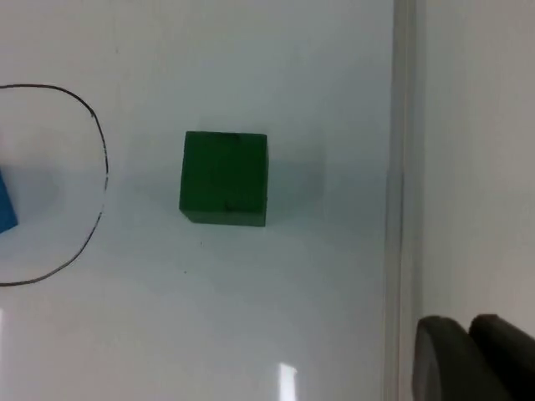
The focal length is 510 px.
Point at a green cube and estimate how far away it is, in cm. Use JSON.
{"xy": [223, 187], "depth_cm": 28.8}
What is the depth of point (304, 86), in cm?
35.5
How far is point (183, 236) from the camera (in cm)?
33.7
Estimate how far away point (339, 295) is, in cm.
32.4
